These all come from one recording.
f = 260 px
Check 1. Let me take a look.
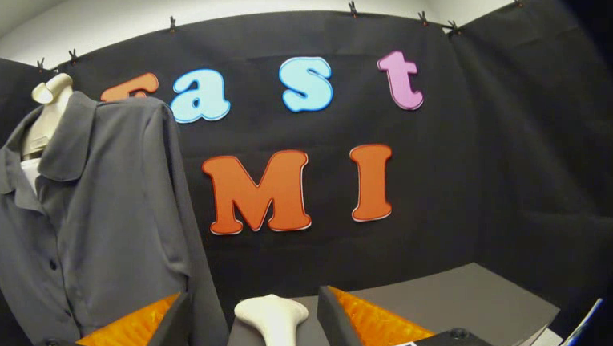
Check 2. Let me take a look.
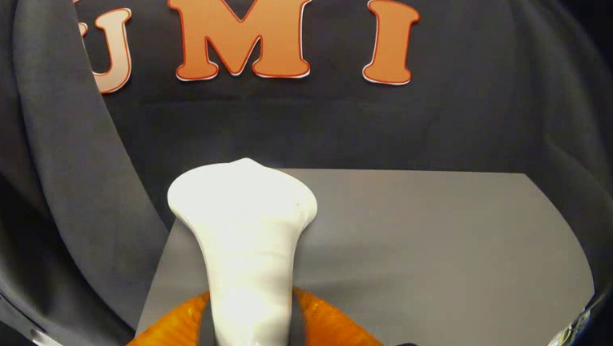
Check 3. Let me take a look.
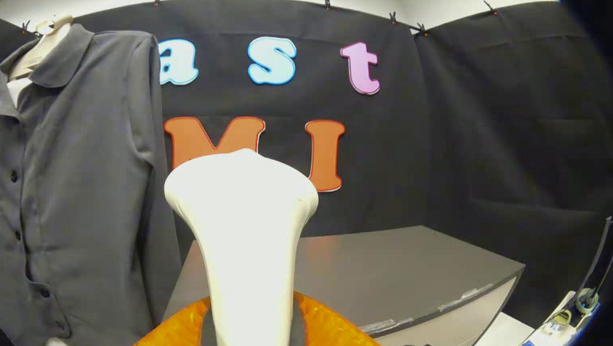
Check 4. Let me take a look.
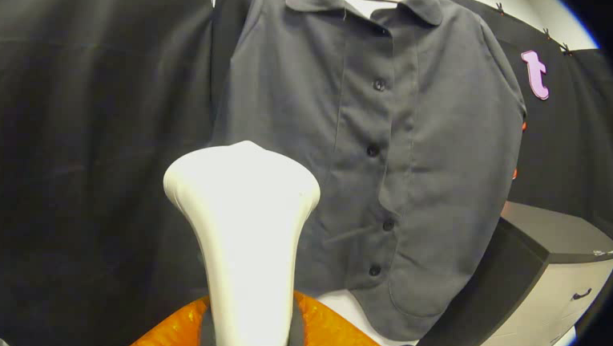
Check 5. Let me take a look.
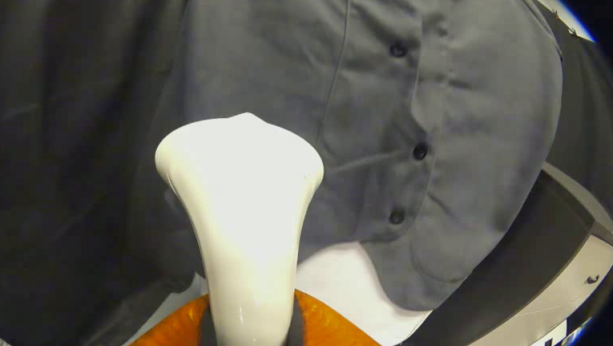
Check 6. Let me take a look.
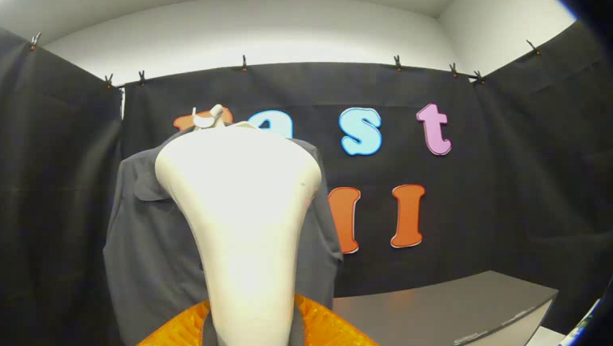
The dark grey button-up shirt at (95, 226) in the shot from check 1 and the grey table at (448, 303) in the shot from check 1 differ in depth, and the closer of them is the dark grey button-up shirt.
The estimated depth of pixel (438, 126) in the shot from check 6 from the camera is 124.7 centimetres.
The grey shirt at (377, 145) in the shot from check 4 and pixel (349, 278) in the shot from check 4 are 21.3 centimetres apart.
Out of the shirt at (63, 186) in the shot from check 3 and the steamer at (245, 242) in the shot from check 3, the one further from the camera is the shirt.
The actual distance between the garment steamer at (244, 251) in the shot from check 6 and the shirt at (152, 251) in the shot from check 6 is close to 39.5 centimetres.
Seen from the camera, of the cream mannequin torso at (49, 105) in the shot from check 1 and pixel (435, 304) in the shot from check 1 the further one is pixel (435, 304) in the shot from check 1.
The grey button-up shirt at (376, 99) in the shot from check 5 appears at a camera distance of 22.9 centimetres.
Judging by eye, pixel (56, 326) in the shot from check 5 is 41.6 centimetres from the camera.
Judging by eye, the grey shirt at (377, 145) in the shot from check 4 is 33.7 centimetres from the camera.
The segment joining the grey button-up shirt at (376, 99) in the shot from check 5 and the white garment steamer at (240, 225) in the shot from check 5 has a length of 18.3 centimetres.
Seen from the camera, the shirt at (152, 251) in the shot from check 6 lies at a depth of 39.3 centimetres.
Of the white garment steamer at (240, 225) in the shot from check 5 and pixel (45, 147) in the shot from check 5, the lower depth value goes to the white garment steamer at (240, 225) in the shot from check 5.
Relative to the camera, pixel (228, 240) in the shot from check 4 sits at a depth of 11.3 centimetres.
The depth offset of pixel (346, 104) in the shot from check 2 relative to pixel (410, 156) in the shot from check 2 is -15.0 centimetres.
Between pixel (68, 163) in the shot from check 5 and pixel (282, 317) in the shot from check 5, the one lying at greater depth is pixel (68, 163) in the shot from check 5.
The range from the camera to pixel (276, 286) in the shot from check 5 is 10.7 centimetres.
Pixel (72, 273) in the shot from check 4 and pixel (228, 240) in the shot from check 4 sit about 76.3 centimetres from each other.
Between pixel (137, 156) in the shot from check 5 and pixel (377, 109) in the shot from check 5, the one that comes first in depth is pixel (377, 109) in the shot from check 5.
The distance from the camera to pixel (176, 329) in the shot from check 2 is 8.2 centimetres.
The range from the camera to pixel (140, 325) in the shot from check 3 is 24.7 centimetres.
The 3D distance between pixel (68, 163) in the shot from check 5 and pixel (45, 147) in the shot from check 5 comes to 9.8 centimetres.
